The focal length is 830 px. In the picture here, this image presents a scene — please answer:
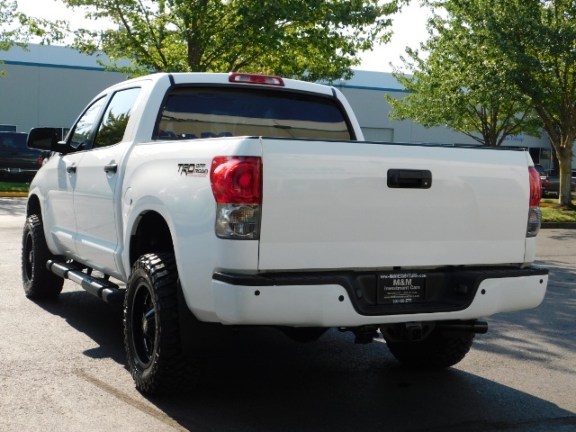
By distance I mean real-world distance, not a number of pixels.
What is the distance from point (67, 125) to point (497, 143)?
2032 centimetres

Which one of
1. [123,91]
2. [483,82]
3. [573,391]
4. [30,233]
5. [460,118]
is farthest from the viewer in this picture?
[460,118]

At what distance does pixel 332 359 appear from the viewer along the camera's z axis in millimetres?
6145

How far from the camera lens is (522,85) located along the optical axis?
22594 millimetres

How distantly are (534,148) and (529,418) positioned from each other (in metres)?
51.0

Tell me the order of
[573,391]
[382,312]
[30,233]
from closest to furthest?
1. [382,312]
2. [573,391]
3. [30,233]

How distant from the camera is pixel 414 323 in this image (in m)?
4.64

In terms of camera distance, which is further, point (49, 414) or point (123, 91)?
point (123, 91)

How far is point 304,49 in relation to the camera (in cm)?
2202

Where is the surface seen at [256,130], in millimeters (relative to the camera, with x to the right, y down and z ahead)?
(-243, -646, 6297)

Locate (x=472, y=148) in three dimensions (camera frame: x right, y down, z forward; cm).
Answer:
(106, -39, 477)

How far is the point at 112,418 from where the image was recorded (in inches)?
179

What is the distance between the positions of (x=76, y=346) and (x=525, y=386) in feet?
10.7

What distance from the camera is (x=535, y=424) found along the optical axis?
4.69m

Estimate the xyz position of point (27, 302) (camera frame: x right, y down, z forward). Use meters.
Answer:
(-2.51, 0.84, 7.99)

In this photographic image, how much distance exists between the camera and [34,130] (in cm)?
743

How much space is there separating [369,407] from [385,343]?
1.89m

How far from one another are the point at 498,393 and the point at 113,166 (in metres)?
3.02

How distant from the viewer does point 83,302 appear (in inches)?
324

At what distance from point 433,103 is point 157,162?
77.1ft

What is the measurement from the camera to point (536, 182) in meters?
4.97

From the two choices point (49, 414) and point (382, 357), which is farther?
point (382, 357)

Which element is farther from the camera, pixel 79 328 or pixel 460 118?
pixel 460 118
